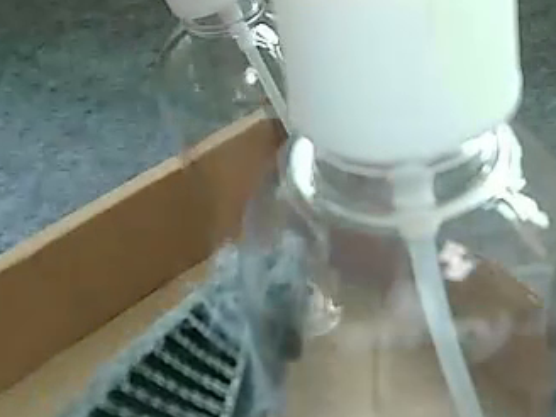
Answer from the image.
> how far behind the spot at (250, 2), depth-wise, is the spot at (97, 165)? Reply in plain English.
The spot at (97, 165) is more remote from the camera than the spot at (250, 2) by 14.0 centimeters.
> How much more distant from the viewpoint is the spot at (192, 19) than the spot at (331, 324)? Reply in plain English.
Relative to the camera, the spot at (192, 19) is deeper than the spot at (331, 324) by 6.6 centimeters.
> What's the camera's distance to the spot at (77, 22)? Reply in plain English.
The depth of the spot at (77, 22) is 38.5 centimeters.
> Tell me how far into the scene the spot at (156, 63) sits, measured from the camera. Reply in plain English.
Looking through the camera, the spot at (156, 63) is about 34.8 centimeters away.
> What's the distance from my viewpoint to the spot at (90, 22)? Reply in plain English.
In camera coordinates, the spot at (90, 22) has a depth of 38.3 centimeters.
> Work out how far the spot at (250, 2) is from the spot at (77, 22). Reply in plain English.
Measured in 3D, the distance from the spot at (250, 2) to the spot at (77, 22) is 24.3 centimeters.
